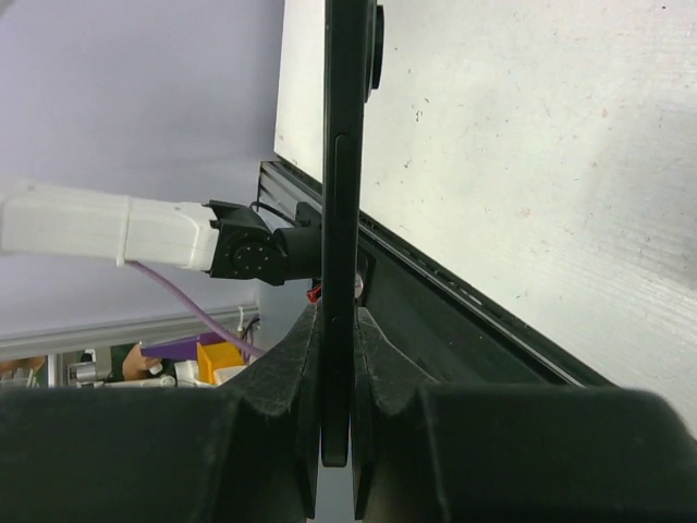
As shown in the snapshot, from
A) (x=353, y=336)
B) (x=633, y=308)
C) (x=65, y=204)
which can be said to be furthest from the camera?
(x=65, y=204)

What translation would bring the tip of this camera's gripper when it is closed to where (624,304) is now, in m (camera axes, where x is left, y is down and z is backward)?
(-0.149, 0.005, -0.073)

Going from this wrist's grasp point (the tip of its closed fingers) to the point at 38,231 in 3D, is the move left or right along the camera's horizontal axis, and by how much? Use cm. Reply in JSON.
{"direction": "left", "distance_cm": 25.9}

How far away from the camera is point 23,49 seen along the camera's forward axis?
54.6cm

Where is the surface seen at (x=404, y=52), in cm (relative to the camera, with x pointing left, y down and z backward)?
(-5.1, -18.3, -37.6)

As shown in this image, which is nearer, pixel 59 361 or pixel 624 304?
pixel 624 304

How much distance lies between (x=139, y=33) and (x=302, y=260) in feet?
1.356

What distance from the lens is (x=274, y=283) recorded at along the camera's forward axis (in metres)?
0.472

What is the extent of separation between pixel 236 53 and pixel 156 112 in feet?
0.502

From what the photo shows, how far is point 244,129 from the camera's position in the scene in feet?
2.336

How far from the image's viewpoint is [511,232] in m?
0.286

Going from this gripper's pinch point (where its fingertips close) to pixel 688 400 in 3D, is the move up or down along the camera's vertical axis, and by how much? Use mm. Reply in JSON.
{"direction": "down", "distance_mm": 47}

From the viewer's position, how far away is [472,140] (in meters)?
0.312

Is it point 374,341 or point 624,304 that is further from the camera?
point 624,304

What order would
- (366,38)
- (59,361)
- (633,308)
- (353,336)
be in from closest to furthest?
1. (366,38)
2. (353,336)
3. (633,308)
4. (59,361)

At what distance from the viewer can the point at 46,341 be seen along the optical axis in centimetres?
69.4

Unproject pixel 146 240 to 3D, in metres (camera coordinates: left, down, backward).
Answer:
(0.188, -0.019, -0.401)

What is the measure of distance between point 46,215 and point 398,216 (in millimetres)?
306

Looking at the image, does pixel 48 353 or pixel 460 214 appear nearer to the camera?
pixel 460 214

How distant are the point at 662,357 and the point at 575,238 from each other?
0.075 meters

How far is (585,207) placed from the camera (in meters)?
0.238

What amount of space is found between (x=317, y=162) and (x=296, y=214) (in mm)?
83

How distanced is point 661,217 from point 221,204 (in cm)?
39.8

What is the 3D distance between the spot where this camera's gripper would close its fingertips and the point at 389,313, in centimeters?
28.2

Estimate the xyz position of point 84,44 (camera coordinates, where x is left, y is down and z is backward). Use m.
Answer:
(0.353, -0.291, -0.570)

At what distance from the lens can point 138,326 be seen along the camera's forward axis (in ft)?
2.488

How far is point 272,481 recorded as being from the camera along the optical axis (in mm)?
53
